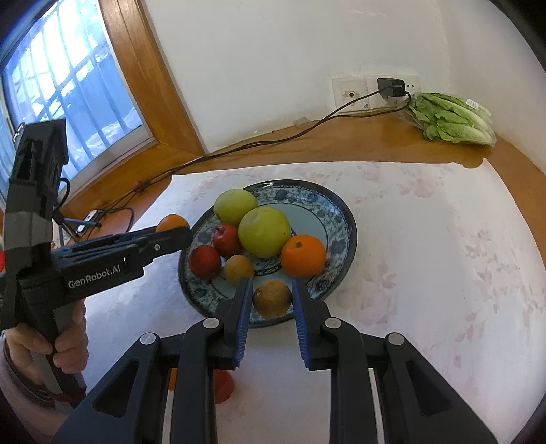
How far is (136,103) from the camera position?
0.343m

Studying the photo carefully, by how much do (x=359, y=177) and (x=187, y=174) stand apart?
0.334 m

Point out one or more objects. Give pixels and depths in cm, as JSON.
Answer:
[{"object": "plate", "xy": [336, 219], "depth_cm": 19.6}, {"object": "brown fruit", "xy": [272, 298], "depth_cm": 11.5}]

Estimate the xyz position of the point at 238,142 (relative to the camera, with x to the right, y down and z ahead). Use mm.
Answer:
(-84, -205, 462)

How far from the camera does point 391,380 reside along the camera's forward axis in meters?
0.049

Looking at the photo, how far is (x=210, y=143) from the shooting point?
0.454m

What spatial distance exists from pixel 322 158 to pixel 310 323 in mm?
288

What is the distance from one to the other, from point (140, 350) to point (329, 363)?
0.071 m

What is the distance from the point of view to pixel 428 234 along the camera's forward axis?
0.540 ft

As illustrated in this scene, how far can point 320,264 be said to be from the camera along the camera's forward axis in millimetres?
156

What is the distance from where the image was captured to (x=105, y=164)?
500mm

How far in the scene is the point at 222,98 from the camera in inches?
15.22

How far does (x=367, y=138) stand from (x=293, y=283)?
332mm

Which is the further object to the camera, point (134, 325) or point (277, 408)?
point (134, 325)

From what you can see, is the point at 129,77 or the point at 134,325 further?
the point at 129,77

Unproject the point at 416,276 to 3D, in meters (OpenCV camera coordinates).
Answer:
(0.119, 0.038, 0.144)

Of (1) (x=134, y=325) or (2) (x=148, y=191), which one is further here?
(2) (x=148, y=191)

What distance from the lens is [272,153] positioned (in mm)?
374
